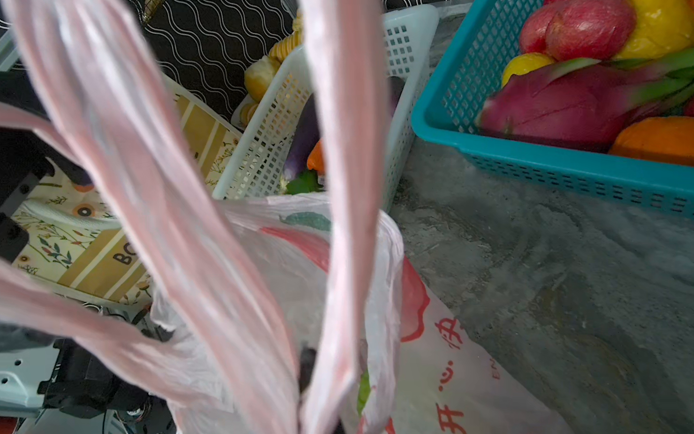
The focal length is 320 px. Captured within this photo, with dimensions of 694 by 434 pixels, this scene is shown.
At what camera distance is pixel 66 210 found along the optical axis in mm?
353

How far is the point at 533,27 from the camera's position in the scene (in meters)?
0.356

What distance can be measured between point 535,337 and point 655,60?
22.9 cm

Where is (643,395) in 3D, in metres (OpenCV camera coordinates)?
(0.197, 0.111, 0.260)

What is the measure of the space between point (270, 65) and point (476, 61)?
0.448 metres

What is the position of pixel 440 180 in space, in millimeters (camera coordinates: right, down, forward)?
(109, -44, 400)

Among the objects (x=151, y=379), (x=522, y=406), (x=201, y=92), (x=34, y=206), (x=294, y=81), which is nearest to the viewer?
(x=522, y=406)

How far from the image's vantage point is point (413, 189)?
1.356 ft

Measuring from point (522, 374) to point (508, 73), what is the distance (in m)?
0.270

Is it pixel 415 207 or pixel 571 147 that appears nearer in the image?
pixel 571 147

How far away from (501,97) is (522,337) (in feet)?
0.654

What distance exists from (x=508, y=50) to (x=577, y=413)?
0.335 m

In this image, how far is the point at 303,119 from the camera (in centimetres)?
50.7

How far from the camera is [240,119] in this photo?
680 mm

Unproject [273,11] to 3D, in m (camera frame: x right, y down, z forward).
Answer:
(-0.186, -0.482, 0.731)

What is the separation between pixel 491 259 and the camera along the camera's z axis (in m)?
0.339

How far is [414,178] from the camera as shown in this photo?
0.420 m

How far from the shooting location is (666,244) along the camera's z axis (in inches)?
11.30

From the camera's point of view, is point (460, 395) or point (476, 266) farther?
point (476, 266)

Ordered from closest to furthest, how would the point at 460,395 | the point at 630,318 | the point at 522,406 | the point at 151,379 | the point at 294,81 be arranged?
the point at 522,406 < the point at 151,379 < the point at 460,395 < the point at 630,318 < the point at 294,81

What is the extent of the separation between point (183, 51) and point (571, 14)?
652 millimetres

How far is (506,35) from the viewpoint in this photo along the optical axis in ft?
1.235

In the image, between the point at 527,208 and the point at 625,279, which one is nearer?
the point at 625,279
